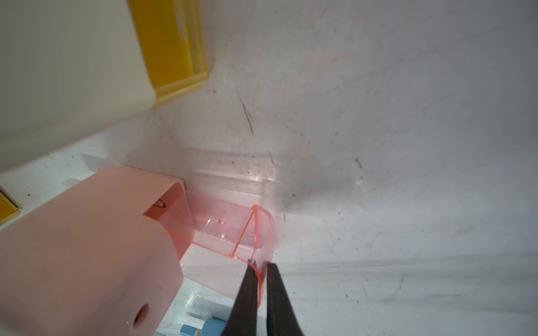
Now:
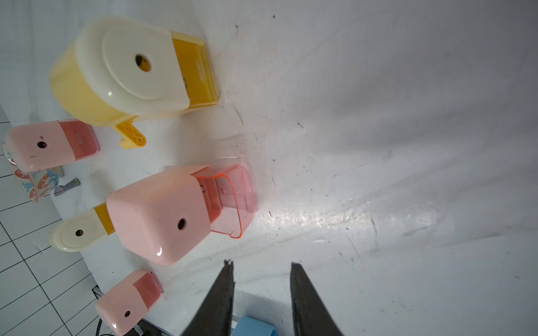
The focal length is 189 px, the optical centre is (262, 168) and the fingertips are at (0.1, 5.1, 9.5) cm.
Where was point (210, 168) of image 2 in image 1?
[182, 187]
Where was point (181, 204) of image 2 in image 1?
[142, 287]
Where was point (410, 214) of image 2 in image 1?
[449, 282]
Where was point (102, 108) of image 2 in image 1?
out of view
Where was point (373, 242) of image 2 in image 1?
[391, 294]
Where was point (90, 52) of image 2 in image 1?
out of view
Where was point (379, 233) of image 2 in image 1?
[402, 290]
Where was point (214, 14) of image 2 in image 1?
out of view
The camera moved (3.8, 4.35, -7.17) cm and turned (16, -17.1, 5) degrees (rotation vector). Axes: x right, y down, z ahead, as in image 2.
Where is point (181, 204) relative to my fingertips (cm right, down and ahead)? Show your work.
Match in image 1: (142, 287)
Lens distortion: small
Without the rotation = (142, 287) rotated by (-16, 17.1, -5) degrees = (205, 362)
Shift in y = 362 − 204 = 158 px
Pixels from centre = 362 − 168 = 194 px
Depth = (focal length × move down − pixels from centre × move ahead) ÷ shift = (189 × 4.35 − 194 × (-7.17)) ÷ 158 = (822.15 − (-1390.98)) ÷ 158 = 2213.13 ÷ 158 = 14.0 cm
Right of the camera ≈ -6.0 cm
Down from the camera ≈ 2.5 cm
Offset = (right, down, depth) − fingertips = (-6.0, 2.5, 14.0) − (0.1, 5.1, 9.5) = (-6.1, -2.6, 4.5) cm
Would the fingertips close on that exact spot? no
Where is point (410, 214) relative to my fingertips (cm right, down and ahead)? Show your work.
Match in image 1: (449, 282)
Lens distortion: small
Without the rotation = (449, 282) rotated by (-16, 17.1, -5) degrees = (771, 453)
Shift in x = 771 − 410 = 361 px
Pixels from centre = 771 − 262 = 509 px
Depth = (focal length × move right − pixels from centre × move ahead) ÷ shift = (189 × 3.8 − 509 × (-7.17)) ÷ 361 = (718.2 − (-3649.53)) ÷ 361 = 4367.73 ÷ 361 = 12.1 cm
Right of the camera = (x − centre x) × depth ÷ focal length = (410 − 262) × 12.1 ÷ 189 = 9.5 cm
Down from the camera = (y − centre y) × depth ÷ focal length = (214 − 168) × 12.1 ÷ 189 = 2.9 cm
Offset = (right, down, depth) − fingertips = (9.5, 2.9, 12.1) − (0.1, 5.1, 9.5) = (9.4, -2.2, 2.6) cm
Would the fingertips close on that exact spot? no
